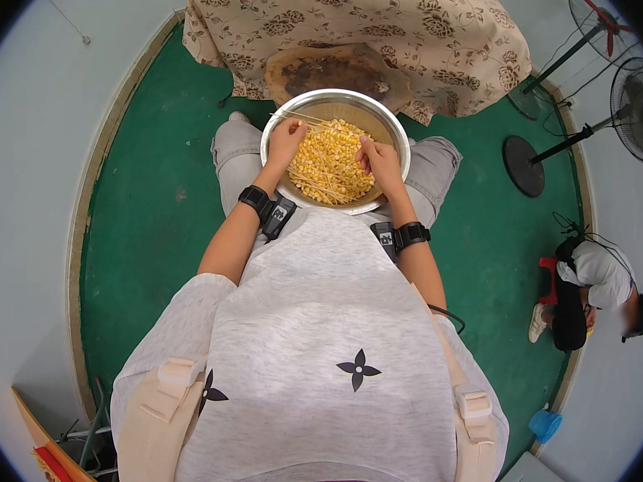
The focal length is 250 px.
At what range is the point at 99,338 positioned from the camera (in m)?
0.95

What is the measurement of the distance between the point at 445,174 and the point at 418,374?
47.9 centimetres

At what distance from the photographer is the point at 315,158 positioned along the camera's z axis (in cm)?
54.4

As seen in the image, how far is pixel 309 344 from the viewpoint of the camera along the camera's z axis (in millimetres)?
196

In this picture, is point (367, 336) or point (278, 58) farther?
point (278, 58)

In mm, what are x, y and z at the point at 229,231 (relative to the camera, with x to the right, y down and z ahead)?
(-139, -16, 356)

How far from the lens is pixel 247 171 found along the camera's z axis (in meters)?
0.48

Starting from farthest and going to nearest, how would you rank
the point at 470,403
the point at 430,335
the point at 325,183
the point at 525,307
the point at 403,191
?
the point at 525,307, the point at 325,183, the point at 403,191, the point at 430,335, the point at 470,403

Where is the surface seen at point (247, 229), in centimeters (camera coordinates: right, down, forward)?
(-11.5, -1.8, 37.4)

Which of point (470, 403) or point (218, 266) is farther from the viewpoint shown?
point (218, 266)

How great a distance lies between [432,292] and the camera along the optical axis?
346mm

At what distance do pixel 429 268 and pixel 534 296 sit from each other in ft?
4.44

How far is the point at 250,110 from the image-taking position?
1.04m

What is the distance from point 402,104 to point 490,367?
141.0 cm

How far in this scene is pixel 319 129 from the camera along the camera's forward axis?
21.73 inches

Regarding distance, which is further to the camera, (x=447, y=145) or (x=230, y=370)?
(x=447, y=145)

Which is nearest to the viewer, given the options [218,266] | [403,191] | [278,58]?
[218,266]

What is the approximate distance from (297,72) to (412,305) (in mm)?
799

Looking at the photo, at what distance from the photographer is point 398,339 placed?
19.9 centimetres

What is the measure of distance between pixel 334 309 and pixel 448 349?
0.14 meters

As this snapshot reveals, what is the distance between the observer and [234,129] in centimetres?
55.7

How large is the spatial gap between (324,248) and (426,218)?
0.25m

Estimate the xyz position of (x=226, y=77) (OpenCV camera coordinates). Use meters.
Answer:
(-0.529, -0.919, 1.088)
